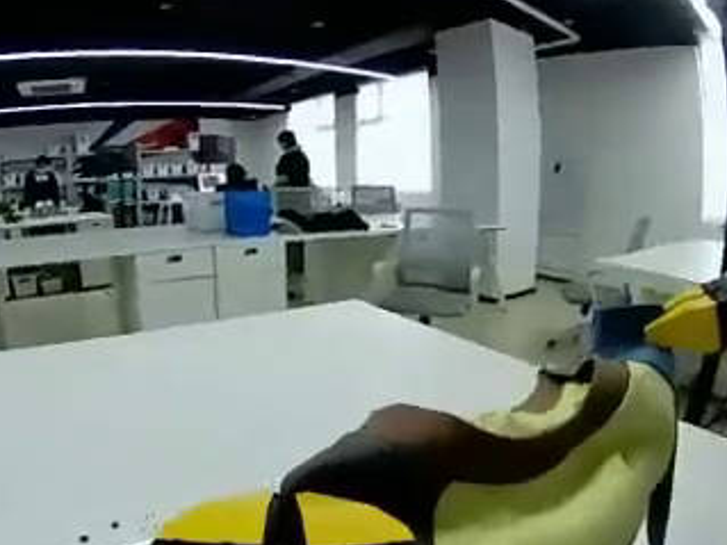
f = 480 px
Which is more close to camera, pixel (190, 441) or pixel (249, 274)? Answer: Pixel (190, 441).
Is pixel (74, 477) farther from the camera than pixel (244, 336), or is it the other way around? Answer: Pixel (244, 336).
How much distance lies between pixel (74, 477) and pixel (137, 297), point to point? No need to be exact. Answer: 1.9 m.
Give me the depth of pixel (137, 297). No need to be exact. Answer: 2.1 m.
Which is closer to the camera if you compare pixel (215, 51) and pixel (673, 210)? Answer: Pixel (673, 210).
